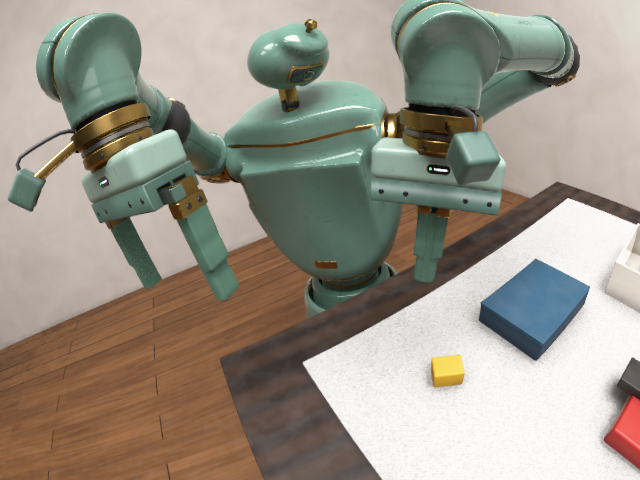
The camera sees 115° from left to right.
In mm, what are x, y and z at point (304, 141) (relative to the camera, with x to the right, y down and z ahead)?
(-30, -191, 601)

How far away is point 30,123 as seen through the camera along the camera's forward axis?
1.481m

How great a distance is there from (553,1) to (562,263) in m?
2.206

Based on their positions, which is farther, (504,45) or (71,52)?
(504,45)

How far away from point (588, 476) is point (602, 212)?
0.759 m

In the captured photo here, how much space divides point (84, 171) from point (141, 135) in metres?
2.262

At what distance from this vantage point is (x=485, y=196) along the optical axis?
0.765 ft

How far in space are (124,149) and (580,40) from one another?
2.579 meters

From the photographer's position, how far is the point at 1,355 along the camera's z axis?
67.26 inches

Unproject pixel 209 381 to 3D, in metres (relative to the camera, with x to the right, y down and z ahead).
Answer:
(-0.541, 0.693, 1.400)

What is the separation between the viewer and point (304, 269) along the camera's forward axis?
0.856 m

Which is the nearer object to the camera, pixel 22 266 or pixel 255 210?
pixel 255 210

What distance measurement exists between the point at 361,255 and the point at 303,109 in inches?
14.46

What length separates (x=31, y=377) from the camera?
1.480 metres

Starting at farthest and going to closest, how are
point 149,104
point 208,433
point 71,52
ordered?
1. point 208,433
2. point 149,104
3. point 71,52

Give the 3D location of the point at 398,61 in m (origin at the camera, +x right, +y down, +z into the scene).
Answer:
(0.724, -1.647, 2.579)

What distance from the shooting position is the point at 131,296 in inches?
87.55

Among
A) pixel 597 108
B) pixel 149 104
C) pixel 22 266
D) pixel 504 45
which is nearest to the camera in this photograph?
pixel 504 45

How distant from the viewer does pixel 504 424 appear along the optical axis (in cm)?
31.8

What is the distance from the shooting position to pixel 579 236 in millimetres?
605

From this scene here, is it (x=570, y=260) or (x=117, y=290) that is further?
(x=117, y=290)

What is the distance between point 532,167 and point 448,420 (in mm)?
2606

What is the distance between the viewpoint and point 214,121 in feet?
6.989
